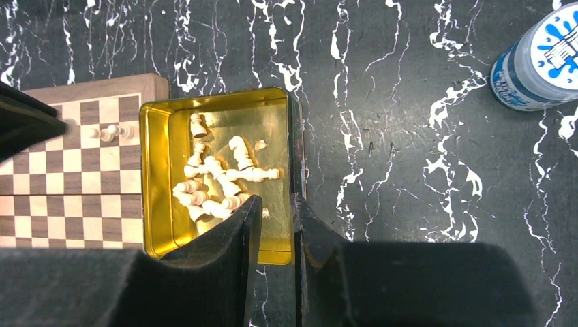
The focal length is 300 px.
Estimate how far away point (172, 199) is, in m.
0.362
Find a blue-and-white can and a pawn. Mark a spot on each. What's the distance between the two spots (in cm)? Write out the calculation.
Blue-and-white can: at (534, 69), depth ≈ 20.9 cm
Pawn: at (198, 129), depth ≈ 33.9 cm
Offset in the image plane ≈ 28.2 cm
Depth offset = 33.9 − 20.9 = 13.0 cm
Distance = √(offset in the image plane² + depth offset²) = √(28.2² + 13.0²) = 31.1 cm
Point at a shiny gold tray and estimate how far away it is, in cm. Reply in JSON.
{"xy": [257, 114], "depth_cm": 33.4}
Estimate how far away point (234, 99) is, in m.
0.318
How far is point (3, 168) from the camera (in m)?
0.412
